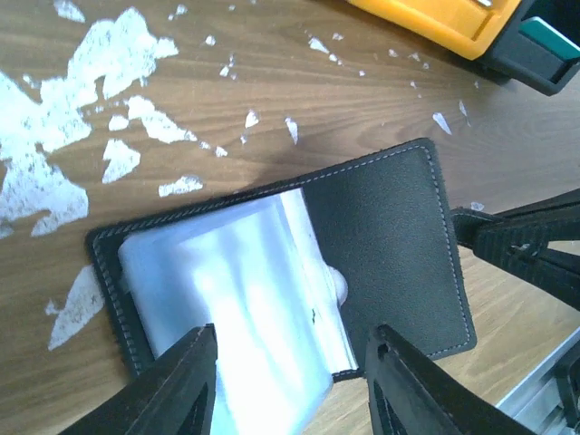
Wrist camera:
(1) Where along the depth axis is the orange bin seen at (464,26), counting from the camera? Report lengths in centimetres.
Solution: roughly 22.9 cm
(2) Gripper needs to face the orange bin. What's the shift across and up/down? Report lengths in centimetres.
Solution: right by 11.3 cm / up by 8.8 cm
